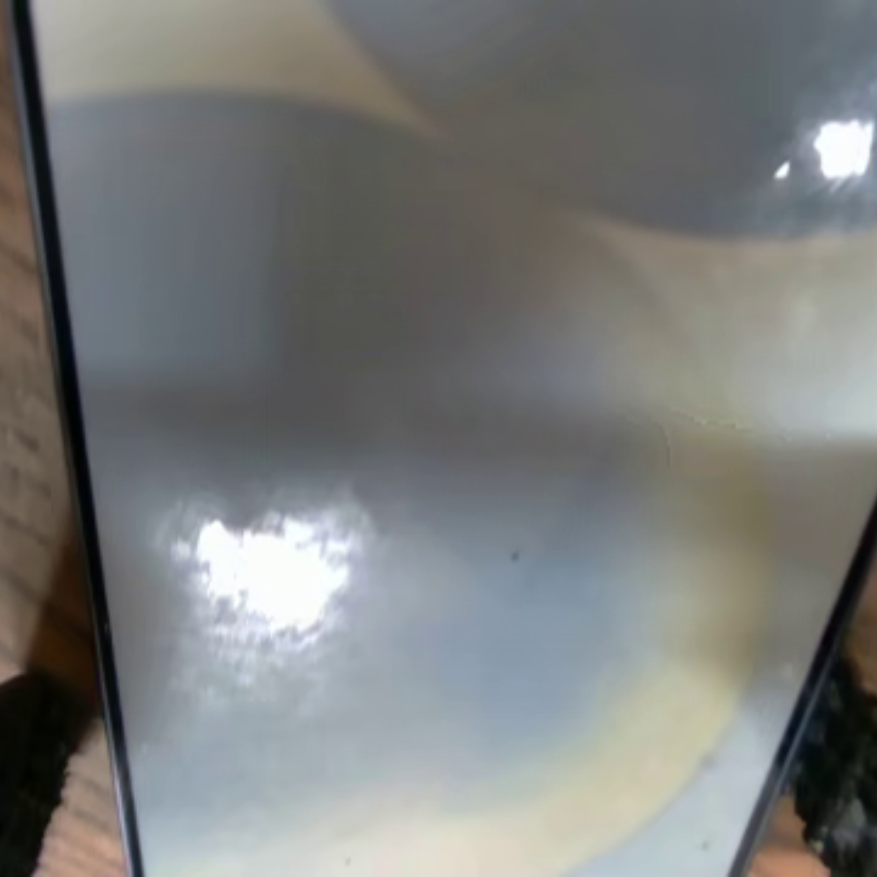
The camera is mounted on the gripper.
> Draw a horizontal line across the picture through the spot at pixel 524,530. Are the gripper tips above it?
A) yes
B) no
B) no
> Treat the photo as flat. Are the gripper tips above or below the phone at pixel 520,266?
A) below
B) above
A) below
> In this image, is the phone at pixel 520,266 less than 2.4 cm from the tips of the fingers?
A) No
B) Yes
A) No
